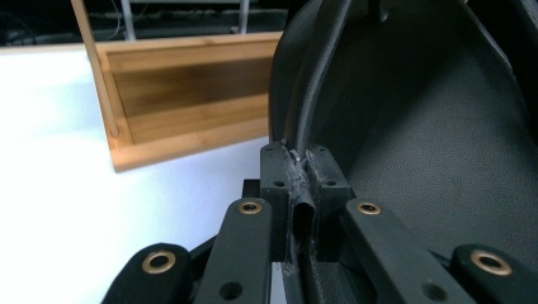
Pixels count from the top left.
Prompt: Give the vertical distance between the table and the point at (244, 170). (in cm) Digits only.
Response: 0.0

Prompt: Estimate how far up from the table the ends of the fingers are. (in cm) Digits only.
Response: 11.0

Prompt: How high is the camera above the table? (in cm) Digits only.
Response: 19.2

